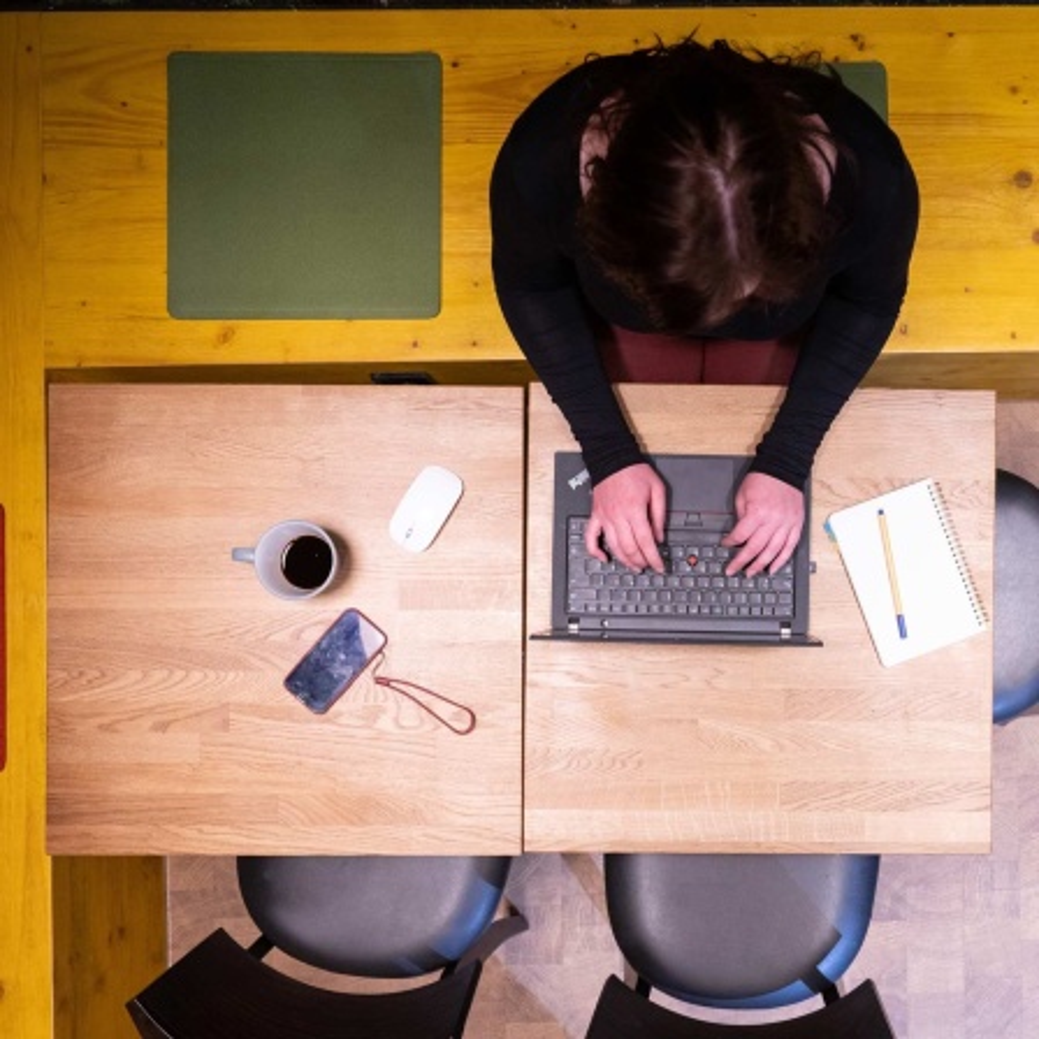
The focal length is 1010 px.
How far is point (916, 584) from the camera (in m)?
1.360
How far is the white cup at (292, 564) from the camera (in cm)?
135.8
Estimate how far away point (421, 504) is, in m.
1.390
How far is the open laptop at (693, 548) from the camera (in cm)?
135.0
